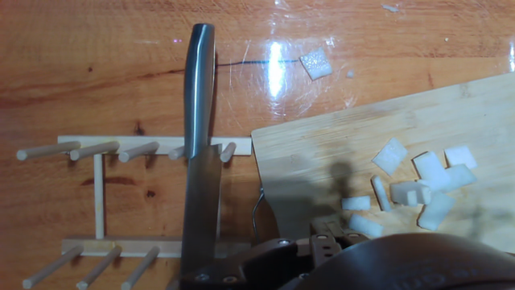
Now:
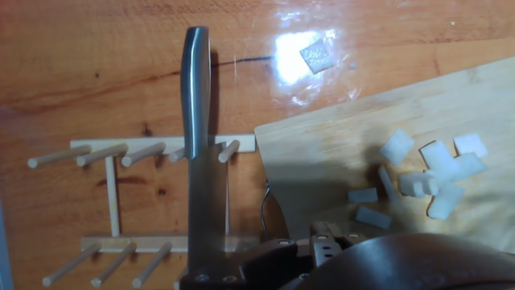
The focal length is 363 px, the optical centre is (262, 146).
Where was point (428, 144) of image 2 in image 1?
[421, 155]
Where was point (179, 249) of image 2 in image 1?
[167, 254]
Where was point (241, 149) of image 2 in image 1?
[236, 152]
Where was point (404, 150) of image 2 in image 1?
[397, 159]
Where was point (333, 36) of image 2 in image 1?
[332, 44]
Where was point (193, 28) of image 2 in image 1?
[200, 25]
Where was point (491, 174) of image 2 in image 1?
[479, 186]
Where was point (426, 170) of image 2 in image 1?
[418, 180]
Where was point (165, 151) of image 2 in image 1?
[158, 151]
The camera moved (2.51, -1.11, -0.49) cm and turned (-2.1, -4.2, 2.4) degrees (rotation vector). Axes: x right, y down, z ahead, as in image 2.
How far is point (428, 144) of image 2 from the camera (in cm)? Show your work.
Same point in image 1: (421, 155)
Lens distortion: small
Without the rotation = (421, 155) rotated by (2.1, 4.2, -2.4) degrees = (454, 134)
Disparity in x = 454 − 428 = 26 px
Pixels from centre = 454 − 262 = 192 px
Depth = (focal length × move right − pixels from centre × move ahead) ÷ disparity = (363 × 2.51 − 192 × (-0.49)) ÷ 26 = (911.13 − (-94.08)) ÷ 26 = 1005.21 ÷ 26 = 38.7 cm
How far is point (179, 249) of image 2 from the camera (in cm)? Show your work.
Same point in image 1: (167, 254)
Lens distortion: small
Without the rotation = (167, 254) rotated by (2.1, 4.2, -2.4) degrees = (200, 241)
Disparity in x = 200 − 179 = 21 px
Pixels from centre = 200 − 262 = -62 px
Depth = (focal length × move right − pixels from centre × move ahead) ÷ disparity = (363 × 2.51 − (-62) × (-0.49)) ÷ 21 = (911.13 − 30.38) ÷ 21 = 880.75 ÷ 21 = 41.9 cm
